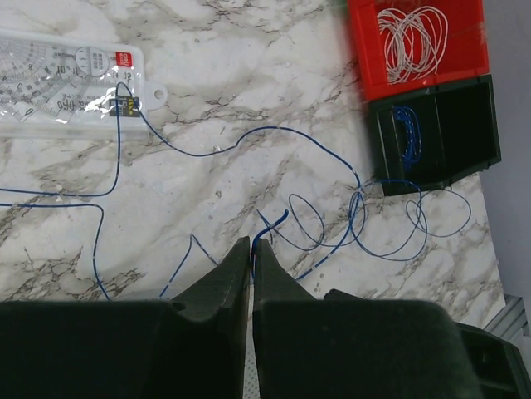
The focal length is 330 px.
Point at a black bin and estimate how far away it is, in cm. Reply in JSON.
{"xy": [456, 112], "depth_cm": 47.3}
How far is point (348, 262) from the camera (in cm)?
42.2
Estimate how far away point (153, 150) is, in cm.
30.2
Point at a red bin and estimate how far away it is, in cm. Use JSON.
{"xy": [465, 60], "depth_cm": 44.1}
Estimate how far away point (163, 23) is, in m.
0.303
